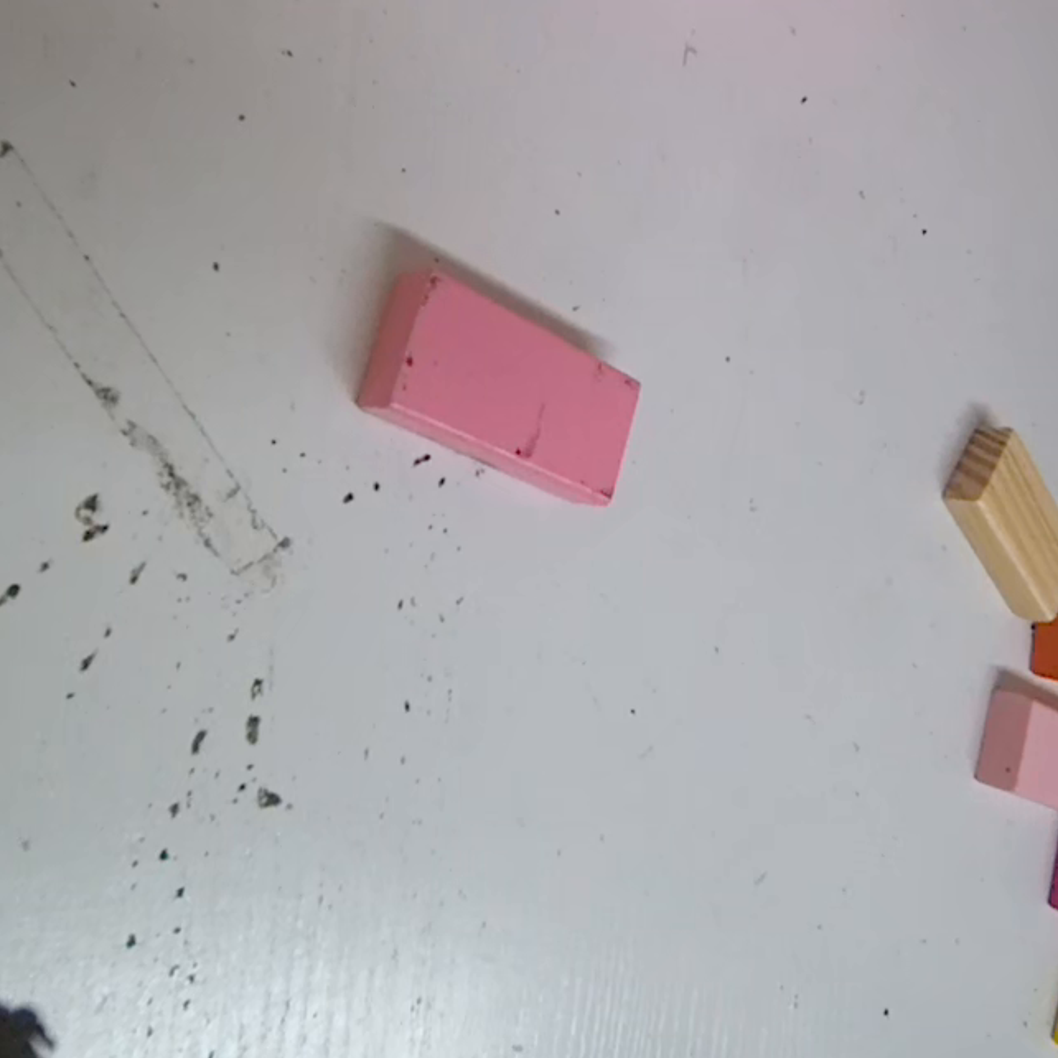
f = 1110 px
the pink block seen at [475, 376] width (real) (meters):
0.030
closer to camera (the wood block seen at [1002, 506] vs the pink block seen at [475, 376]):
pink block
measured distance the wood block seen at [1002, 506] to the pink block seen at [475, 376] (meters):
0.200
